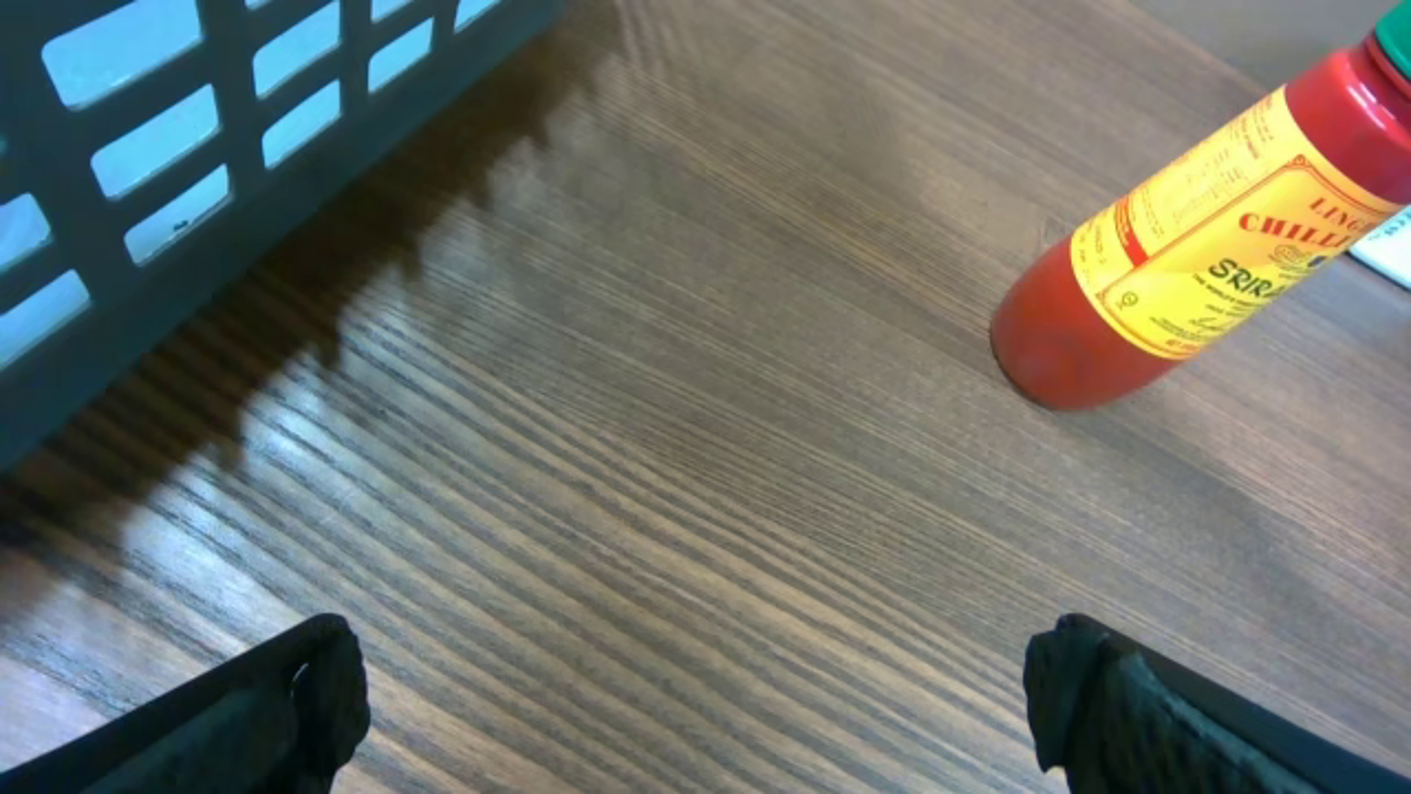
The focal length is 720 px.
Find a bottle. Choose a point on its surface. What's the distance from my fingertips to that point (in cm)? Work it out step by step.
Where the fingertips would meet: pixel (701, 652), depth ≈ 9.5 cm
Bottle: pixel (1271, 197), depth ≈ 19.6 cm
Forward = object depth − fingertip depth = 19.6 − 9.5 = 10.1 cm
Right of the fingertips ≈ 15.7 cm
Down from the fingertips ≈ -9.0 cm
Total distance = √(forward² + right² + down²) = √(10.1² + 15.7² + (-9.0)²) = 20.7 cm
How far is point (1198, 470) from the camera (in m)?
0.297
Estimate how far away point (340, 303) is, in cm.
20.8
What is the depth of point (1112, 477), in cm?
27.8
